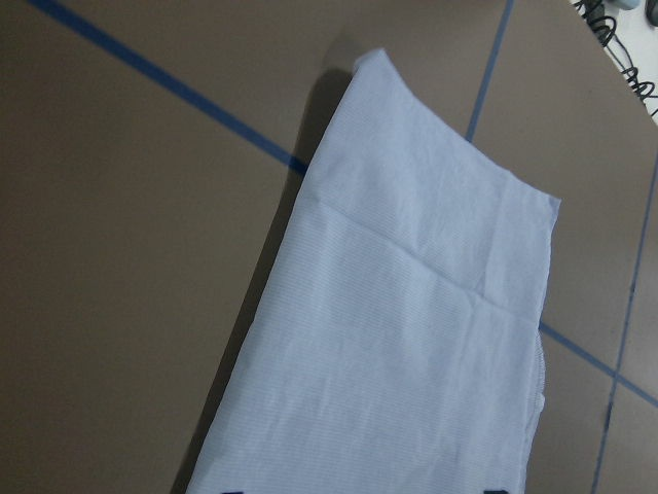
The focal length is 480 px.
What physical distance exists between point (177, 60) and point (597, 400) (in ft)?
2.06

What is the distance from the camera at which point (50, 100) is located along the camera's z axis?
0.26 meters

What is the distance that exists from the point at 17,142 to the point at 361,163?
0.23 meters

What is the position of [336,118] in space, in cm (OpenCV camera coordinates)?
(0.6, -10.2, 37.2)

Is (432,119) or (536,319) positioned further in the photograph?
(536,319)

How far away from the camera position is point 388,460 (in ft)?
1.29

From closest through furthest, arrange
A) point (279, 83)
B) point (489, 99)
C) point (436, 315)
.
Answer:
1. point (279, 83)
2. point (436, 315)
3. point (489, 99)

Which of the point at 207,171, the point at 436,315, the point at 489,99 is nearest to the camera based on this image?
the point at 207,171

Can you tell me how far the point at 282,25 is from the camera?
35.2 centimetres

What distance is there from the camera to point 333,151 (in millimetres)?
367

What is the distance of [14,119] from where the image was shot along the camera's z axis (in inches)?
10.00

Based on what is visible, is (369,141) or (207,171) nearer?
(207,171)

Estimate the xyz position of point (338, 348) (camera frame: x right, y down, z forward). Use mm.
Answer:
(7, 76, 368)

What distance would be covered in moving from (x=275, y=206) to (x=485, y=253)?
9.35 inches

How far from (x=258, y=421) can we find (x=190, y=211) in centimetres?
14.9

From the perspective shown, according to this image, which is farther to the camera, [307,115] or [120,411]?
[307,115]

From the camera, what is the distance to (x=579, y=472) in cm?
58.7

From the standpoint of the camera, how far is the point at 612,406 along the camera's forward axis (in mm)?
640

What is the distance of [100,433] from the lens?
0.27 metres

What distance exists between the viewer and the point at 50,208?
262 millimetres

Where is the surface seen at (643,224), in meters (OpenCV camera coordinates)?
(0.462, -0.037, 0.703)

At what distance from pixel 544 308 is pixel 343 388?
29.5 centimetres

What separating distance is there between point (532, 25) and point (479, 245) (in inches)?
10.78
